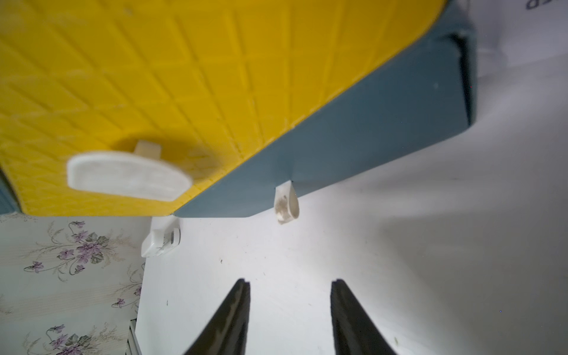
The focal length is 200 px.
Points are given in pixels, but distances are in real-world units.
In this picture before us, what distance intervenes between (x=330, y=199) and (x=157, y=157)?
0.109 meters

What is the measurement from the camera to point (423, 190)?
10.5 cm

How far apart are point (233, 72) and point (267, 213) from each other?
0.152 meters

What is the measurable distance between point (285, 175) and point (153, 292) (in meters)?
0.448

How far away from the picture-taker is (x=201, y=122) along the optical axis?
63mm

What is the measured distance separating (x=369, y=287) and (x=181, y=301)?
0.299m

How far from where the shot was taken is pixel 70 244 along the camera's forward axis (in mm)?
450

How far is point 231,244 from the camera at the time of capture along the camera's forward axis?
227 millimetres

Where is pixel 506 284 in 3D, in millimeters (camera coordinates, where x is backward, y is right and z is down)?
(-81, 90, 41)

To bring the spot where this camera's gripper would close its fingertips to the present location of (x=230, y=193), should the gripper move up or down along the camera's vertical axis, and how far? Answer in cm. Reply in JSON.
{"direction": "up", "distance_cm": 4.0}

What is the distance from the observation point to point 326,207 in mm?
144

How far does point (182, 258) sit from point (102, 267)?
33.0 centimetres

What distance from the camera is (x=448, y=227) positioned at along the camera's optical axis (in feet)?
0.315

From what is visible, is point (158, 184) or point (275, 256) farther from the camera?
point (275, 256)

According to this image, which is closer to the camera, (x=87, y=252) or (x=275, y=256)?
(x=275, y=256)

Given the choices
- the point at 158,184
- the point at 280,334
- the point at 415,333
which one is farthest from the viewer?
the point at 280,334

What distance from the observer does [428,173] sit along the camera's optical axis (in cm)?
10.4

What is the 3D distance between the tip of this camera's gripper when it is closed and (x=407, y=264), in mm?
65

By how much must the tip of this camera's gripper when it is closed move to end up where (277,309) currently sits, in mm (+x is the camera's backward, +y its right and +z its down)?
(-69, -7, 52)

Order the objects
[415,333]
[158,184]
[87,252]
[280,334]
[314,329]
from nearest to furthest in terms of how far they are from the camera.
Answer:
[158,184] < [415,333] < [314,329] < [280,334] < [87,252]

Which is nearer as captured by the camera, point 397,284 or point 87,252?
point 397,284

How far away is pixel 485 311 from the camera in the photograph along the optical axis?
0.084 m

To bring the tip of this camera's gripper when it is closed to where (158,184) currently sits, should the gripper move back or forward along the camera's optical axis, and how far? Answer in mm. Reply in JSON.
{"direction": "back", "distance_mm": 19}

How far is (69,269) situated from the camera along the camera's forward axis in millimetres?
447

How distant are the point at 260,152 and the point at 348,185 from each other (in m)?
0.074

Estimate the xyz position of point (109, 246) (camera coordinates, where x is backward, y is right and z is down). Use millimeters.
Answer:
(-492, -436, 162)

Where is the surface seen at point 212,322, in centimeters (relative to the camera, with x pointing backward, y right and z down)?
(-7.0, -2.6, 4.8)
